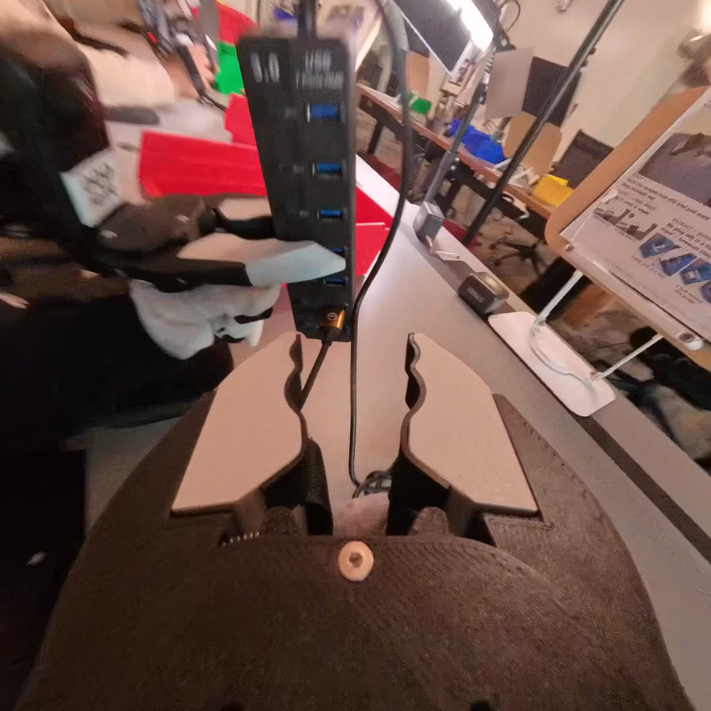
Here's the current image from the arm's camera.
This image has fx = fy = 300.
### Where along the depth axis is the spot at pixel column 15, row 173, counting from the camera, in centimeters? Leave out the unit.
14.9

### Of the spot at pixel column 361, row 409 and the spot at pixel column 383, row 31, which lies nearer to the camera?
spot at pixel column 361, row 409

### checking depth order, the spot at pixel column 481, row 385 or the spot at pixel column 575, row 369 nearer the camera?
spot at pixel column 481, row 385

